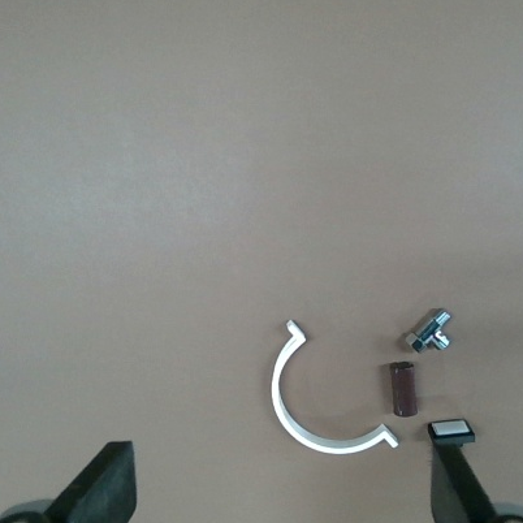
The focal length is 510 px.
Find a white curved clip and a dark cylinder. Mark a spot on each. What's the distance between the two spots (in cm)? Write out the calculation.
White curved clip: pixel (381, 432), depth ≈ 61.8 cm
Dark cylinder: pixel (405, 402), depth ≈ 60.7 cm
Offset across the image ≈ 4.8 cm
Depth offset = 61.8 − 60.7 = 1.1 cm
Straight-line distance = √(offset across the image² + depth offset²) = √(4.8² + 1.1²) = 4.9 cm
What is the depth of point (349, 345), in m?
0.622
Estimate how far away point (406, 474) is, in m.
0.643
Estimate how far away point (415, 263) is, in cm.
61.1
